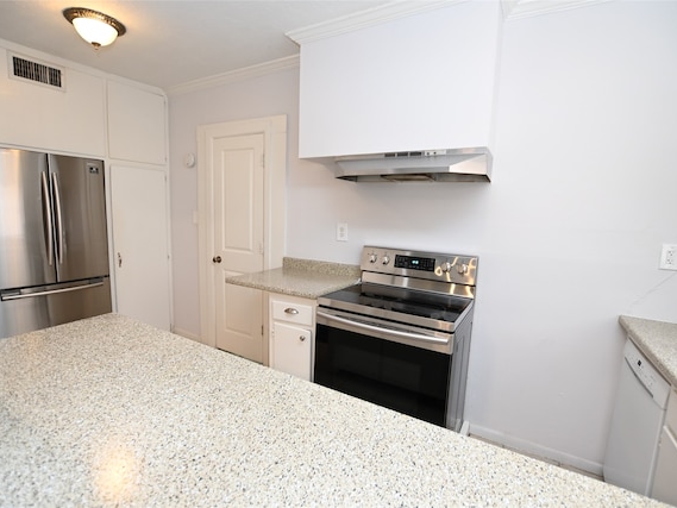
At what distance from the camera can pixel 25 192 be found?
2426mm

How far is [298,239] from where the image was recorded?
274 centimetres

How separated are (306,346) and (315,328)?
138mm

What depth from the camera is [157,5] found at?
190 centimetres

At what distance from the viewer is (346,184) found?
2.47 meters

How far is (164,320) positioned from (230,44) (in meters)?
2.58

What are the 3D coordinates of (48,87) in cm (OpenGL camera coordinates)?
(-213, 122, -259)

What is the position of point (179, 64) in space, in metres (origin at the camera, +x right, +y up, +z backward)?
(-1.23, 1.46, -2.73)

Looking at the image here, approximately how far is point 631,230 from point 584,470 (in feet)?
4.28

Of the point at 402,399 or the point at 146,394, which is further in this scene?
the point at 402,399

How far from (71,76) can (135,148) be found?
648 millimetres

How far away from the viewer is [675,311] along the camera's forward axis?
1.66m

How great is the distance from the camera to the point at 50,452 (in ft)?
2.12

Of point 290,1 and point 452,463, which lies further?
point 290,1

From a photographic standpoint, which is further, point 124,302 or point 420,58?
point 124,302

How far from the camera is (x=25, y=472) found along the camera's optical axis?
1.96 feet

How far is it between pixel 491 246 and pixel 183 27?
7.42 feet

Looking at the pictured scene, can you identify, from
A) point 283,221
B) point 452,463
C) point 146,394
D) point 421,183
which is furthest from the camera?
point 283,221

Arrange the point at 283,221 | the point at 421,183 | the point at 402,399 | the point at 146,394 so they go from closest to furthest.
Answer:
the point at 146,394 → the point at 402,399 → the point at 421,183 → the point at 283,221

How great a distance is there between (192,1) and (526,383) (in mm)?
2784

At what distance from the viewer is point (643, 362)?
1.45 metres

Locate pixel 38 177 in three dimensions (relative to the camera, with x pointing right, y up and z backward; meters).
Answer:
(-2.11, 0.54, -2.49)

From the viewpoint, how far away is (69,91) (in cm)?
271
